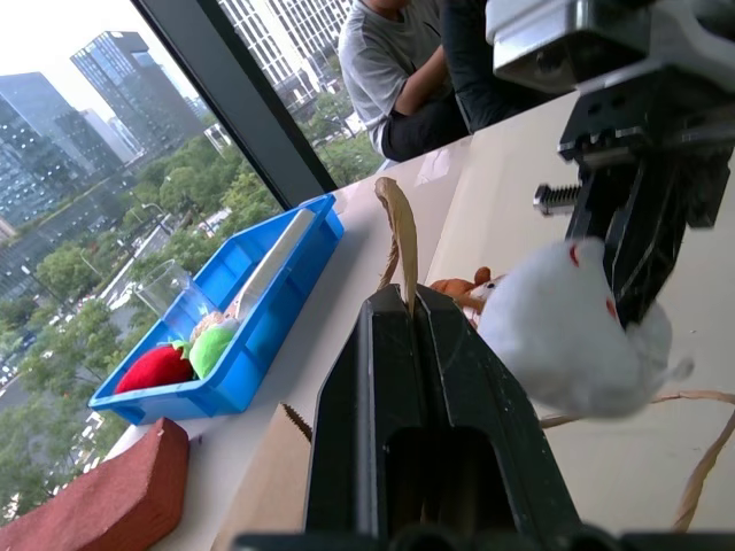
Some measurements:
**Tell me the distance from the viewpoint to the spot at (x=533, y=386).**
13.7 cm

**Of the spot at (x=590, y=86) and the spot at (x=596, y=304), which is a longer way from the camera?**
The spot at (x=590, y=86)

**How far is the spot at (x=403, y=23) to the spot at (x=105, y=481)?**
105.1 cm

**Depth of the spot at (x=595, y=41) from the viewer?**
13.8 cm

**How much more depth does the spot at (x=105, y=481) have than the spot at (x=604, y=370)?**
28.4 cm

